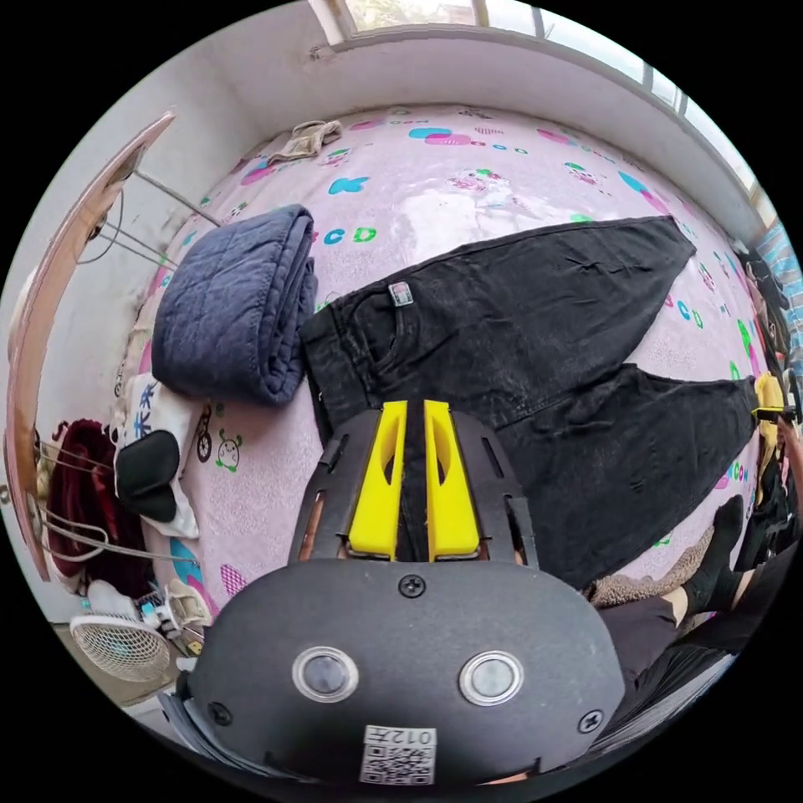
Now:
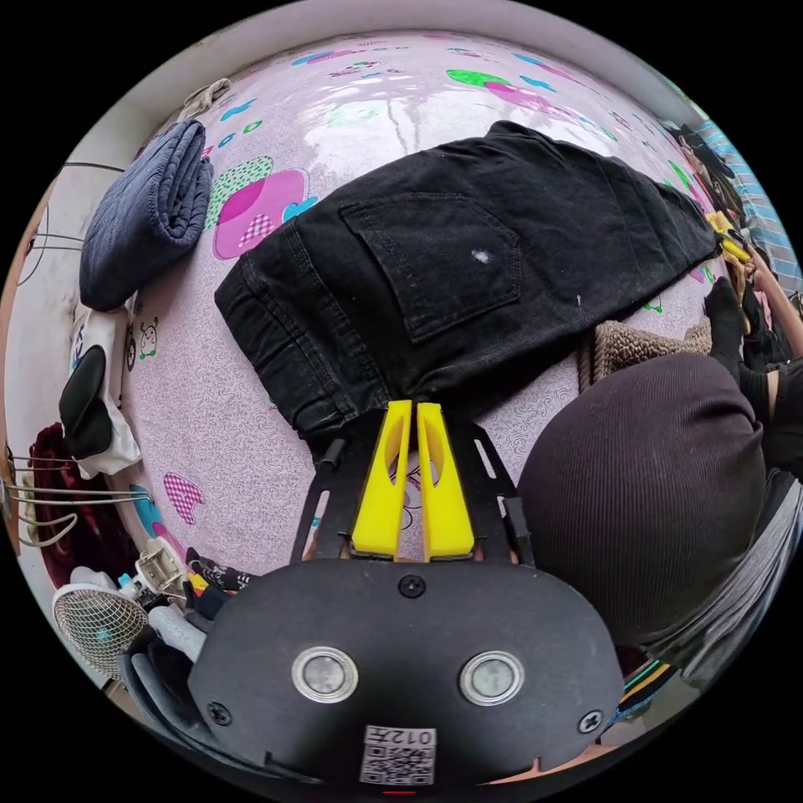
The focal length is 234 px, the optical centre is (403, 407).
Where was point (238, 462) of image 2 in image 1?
hidden
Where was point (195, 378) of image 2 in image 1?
[281, 526]
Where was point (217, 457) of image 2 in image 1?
hidden
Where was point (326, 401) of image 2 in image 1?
hidden
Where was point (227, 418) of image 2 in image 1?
hidden
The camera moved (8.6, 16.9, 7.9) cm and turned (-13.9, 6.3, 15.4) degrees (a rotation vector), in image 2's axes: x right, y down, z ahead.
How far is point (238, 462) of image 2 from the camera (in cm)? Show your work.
Match in image 1: hidden, so can't triangulate
Estimated depth ~ 21.6 cm
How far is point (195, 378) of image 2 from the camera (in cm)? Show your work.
Match in image 1: (281, 526)
Lens distortion: too large to triangulate
Estimated depth ~ 20.6 cm
